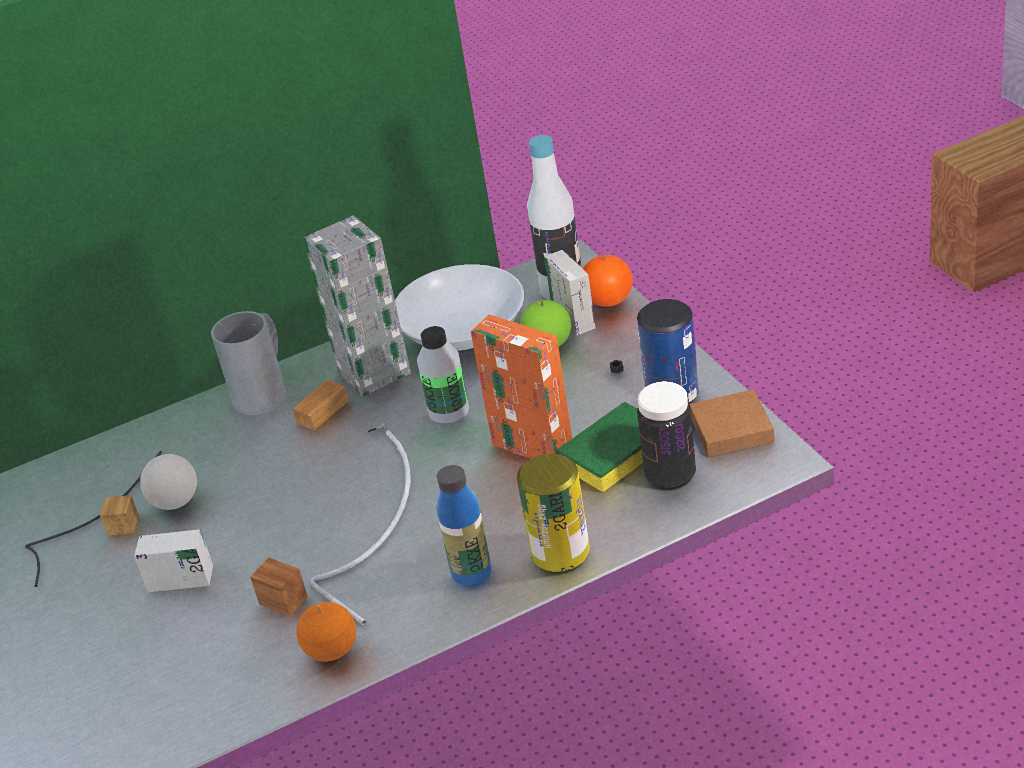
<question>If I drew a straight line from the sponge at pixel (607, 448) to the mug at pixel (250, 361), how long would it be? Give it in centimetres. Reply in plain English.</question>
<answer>As the crow flies, the sponge at pixel (607, 448) to the mug at pixel (250, 361) is 47 centimeters.</answer>
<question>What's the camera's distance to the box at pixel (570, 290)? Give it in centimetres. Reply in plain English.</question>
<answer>The scene depth at the box at pixel (570, 290) is 209 centimeters.</answer>
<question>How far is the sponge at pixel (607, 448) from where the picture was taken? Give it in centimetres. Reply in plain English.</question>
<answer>The sponge at pixel (607, 448) sits 190 centimeters from the camera.</answer>
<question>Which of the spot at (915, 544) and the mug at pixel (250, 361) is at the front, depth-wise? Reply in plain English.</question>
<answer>Comparing how far the spot at (915, 544) and the mug at pixel (250, 361) are from the camera, the nearer is the mug at pixel (250, 361).</answer>
